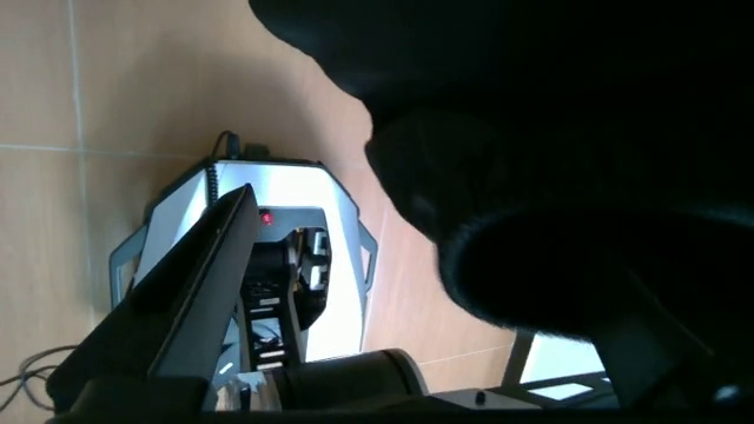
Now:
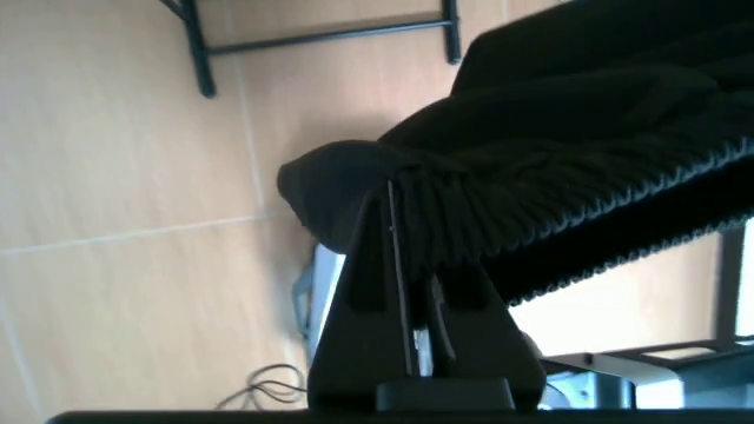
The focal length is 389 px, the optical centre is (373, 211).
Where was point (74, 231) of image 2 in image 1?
out of view
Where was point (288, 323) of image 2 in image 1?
[95, 295]
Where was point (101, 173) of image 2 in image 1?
out of view
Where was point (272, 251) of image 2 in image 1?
[89, 200]
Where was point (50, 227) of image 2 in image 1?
out of view
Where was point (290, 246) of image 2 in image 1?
[117, 198]
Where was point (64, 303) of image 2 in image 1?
out of view
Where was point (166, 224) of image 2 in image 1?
out of view
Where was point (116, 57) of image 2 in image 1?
out of view
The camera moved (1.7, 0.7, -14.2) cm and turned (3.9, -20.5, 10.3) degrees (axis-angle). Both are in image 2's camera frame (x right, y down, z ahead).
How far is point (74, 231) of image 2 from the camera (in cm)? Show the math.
Match in image 1: out of view, so can't triangulate
Depth by eye ~ 114.8 cm
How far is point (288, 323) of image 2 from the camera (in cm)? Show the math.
Match in image 1: (95, 295)
Lens distortion: small
Without the rotation = (95, 295) rotated by (-3.9, 20.5, -10.3) degrees = (283, 339)
Parallax in y = 339 - 323 = 16 px
Pixels from centre = 339 - 211 = 128 px
Depth = (focal length * move down - pixels from centre * move ahead) / parallax = (389 * 0.7 - 128 * (-14.2)) / 16 = (272.3 - (-1817.6)) / 16 = 2089.9 / 16 = 130.6 cm
